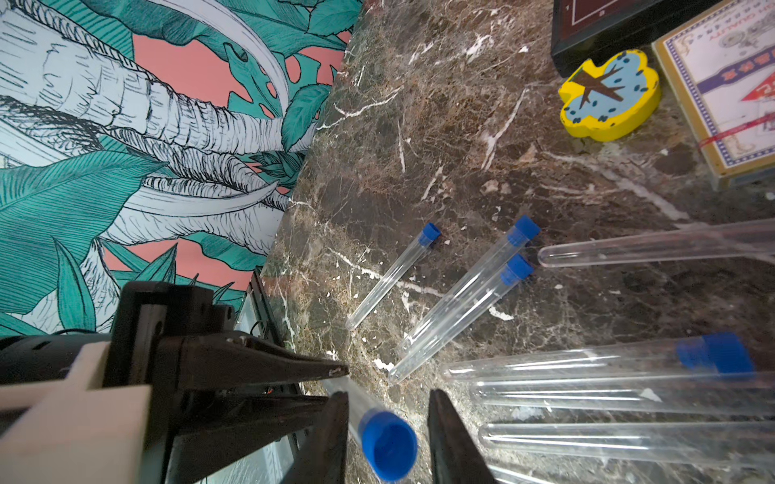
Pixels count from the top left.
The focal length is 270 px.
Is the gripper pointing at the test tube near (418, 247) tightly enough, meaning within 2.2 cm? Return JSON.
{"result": false}
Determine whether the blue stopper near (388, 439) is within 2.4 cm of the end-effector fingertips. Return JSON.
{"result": true}
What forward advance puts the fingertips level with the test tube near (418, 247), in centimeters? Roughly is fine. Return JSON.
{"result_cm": 19}
